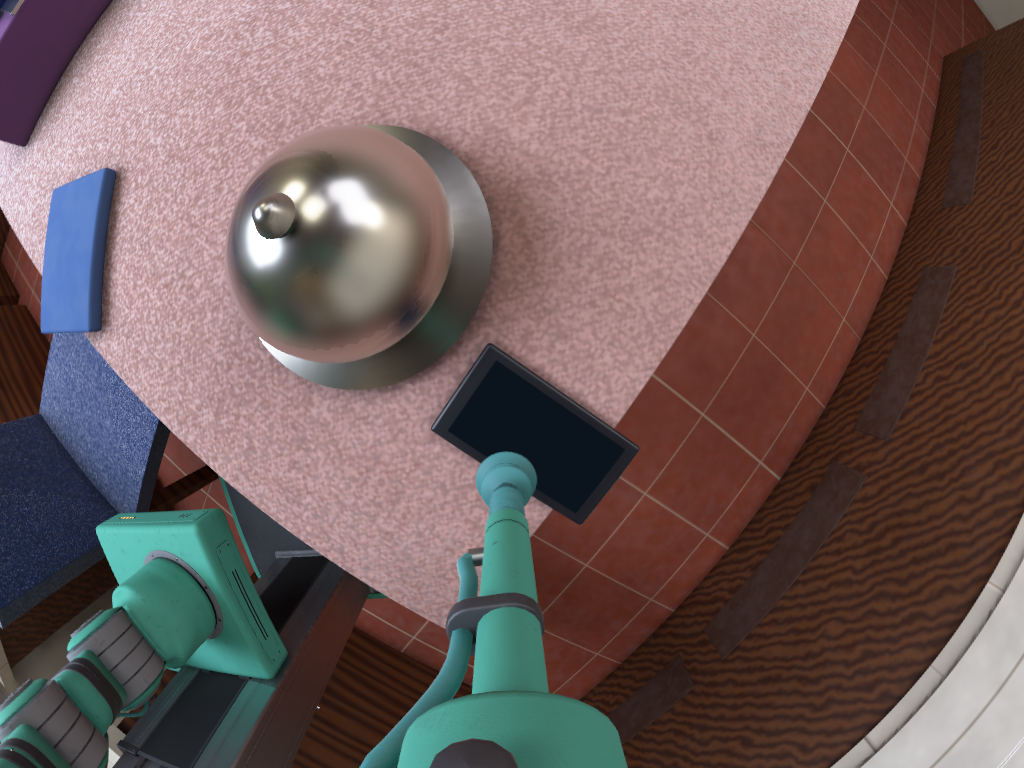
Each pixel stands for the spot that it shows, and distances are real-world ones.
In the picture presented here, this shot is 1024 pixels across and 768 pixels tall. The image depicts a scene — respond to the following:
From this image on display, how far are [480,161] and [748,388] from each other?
115.9 cm

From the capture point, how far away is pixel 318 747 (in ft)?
2.509

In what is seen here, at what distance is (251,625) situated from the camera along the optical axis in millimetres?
505

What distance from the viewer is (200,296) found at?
375mm

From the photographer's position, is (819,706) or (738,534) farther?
(738,534)

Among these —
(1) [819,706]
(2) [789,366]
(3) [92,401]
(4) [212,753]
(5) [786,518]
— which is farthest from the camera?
(2) [789,366]

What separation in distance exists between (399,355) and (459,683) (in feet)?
1.034

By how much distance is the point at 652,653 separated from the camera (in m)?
1.246

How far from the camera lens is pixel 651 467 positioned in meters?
1.228

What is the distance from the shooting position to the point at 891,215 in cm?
111.6

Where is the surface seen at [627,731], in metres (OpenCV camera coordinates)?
(0.382, 1.149, 1.045)

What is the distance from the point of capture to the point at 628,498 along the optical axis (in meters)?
1.240

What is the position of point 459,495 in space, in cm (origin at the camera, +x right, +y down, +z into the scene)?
(-5.2, 11.0, 41.0)

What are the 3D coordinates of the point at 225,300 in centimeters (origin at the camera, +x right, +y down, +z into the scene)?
(-30.5, -8.9, 37.7)

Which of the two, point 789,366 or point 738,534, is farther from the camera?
point 738,534

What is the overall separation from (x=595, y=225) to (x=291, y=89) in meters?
0.365

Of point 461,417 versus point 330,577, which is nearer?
point 461,417

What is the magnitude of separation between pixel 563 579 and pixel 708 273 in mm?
1163

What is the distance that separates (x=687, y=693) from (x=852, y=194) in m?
1.796

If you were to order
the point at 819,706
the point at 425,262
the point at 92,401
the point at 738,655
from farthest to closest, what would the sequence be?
the point at 738,655 > the point at 92,401 > the point at 819,706 > the point at 425,262

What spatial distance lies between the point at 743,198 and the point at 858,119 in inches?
62.16

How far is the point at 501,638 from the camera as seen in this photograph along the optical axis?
9.2 centimetres

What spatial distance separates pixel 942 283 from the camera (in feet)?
2.823
